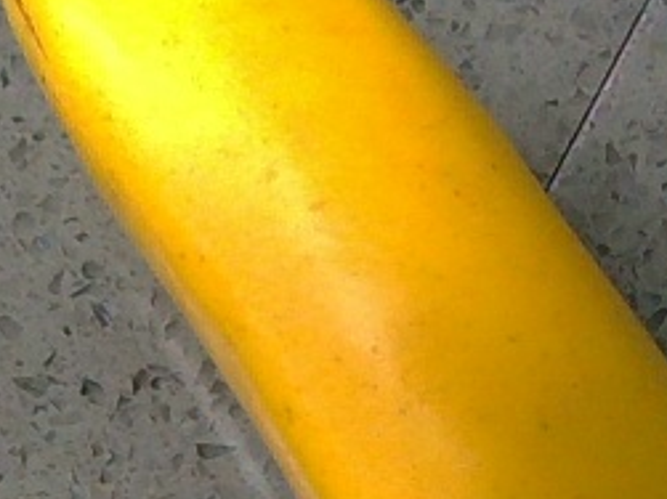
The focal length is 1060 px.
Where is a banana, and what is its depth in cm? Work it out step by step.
Location: (458, 441)
Opposite edges: (288, 477), (631, 313)
Size in pixels = sqrt((631 - 288)^2 + (477 - 313)^2) = 380 px
Physical size: about 3.2 cm
Distance from the camera = focal length * physical size / size in pixels = 1060 * 3.2 / 380 = 8.9 cm
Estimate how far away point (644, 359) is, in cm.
8.7
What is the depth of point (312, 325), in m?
0.09
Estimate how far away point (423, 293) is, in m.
0.08
